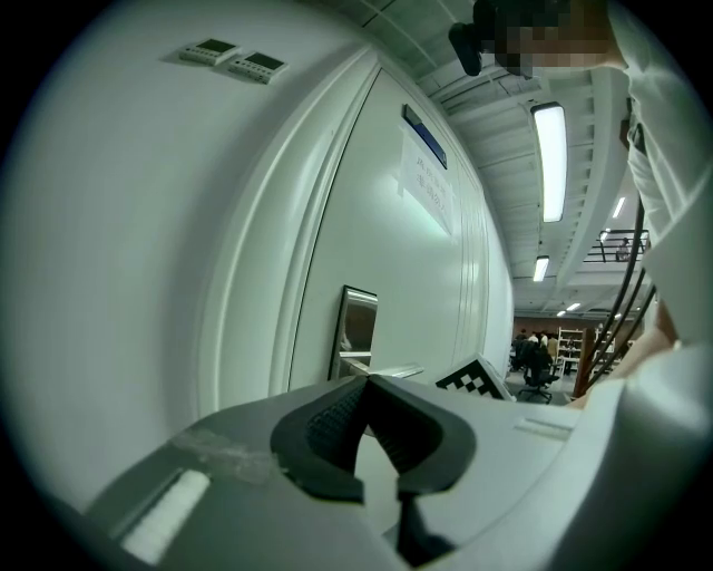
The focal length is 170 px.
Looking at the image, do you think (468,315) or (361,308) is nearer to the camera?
(361,308)

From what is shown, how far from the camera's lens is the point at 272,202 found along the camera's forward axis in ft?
0.547

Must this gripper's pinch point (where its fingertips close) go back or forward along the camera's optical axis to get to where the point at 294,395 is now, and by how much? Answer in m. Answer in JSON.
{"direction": "back", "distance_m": 0.039}

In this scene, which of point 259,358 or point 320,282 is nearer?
point 259,358

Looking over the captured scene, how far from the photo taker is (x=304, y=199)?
203 millimetres

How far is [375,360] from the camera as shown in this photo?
29.5 centimetres

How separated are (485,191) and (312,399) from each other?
1706mm

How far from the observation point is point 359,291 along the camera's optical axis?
0.267 meters

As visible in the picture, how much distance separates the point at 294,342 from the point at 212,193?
20.5cm

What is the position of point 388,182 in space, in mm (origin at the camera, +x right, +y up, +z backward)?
(63, 227, -324)

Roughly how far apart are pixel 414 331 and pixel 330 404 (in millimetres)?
341

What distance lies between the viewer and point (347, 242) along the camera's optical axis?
10.20 inches

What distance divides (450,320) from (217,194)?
615 mm

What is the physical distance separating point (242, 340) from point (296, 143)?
253 millimetres

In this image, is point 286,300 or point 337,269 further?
point 337,269

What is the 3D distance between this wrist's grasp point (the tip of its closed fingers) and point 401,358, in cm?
26.8

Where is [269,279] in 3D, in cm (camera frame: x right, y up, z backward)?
(-10.0, 1.0, -17.4)

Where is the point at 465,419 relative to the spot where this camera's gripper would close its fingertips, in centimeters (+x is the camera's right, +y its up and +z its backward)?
(3.1, 0.4, 6.3)

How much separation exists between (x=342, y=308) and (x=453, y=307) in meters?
0.436

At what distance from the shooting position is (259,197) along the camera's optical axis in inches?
6.03

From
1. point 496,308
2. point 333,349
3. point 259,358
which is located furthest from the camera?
point 496,308

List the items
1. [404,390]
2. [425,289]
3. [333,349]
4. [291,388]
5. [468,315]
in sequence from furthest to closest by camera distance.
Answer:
[468,315], [425,289], [333,349], [291,388], [404,390]

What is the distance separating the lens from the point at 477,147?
90.4 cm

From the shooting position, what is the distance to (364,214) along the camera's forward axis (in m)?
0.283

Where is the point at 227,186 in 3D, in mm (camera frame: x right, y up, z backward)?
(-145, 112, -141)

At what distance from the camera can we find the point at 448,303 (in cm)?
49.1

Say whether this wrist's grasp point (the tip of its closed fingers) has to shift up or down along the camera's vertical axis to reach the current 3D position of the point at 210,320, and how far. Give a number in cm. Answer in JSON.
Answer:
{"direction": "up", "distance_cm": 2.3}
